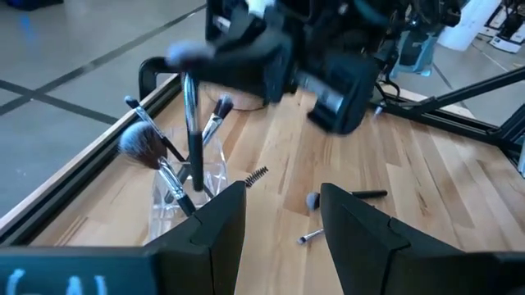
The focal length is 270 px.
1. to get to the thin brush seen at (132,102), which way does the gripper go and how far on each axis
Left by 140 mm, up by 11 mm, forward by 162 mm
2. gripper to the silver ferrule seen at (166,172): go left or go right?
Left
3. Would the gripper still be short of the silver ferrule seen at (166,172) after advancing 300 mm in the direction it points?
No
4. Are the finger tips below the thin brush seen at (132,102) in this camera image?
Yes
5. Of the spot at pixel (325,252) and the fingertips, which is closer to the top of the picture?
The fingertips
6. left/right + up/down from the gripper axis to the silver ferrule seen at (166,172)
Left by 105 mm, down by 53 mm
